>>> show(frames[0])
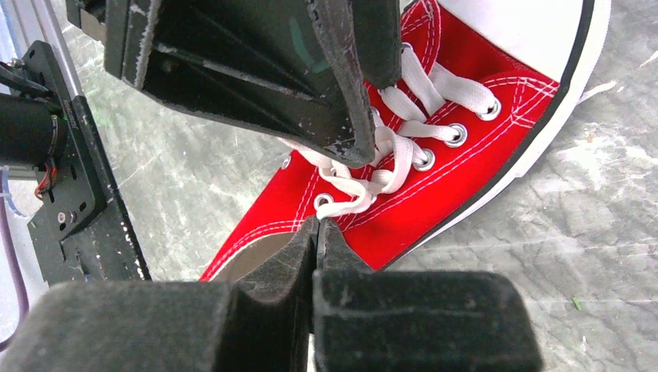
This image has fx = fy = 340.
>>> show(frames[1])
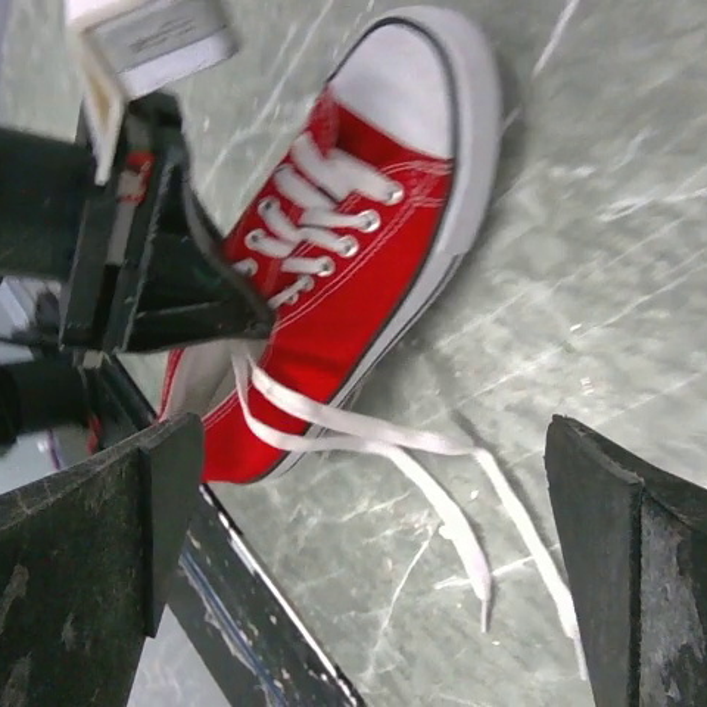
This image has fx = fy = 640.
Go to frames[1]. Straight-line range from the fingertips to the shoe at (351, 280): 5.8 inches.
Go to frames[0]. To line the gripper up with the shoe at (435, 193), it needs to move 1.9 inches to the right.
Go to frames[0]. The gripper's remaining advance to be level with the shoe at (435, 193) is 0.3 inches.
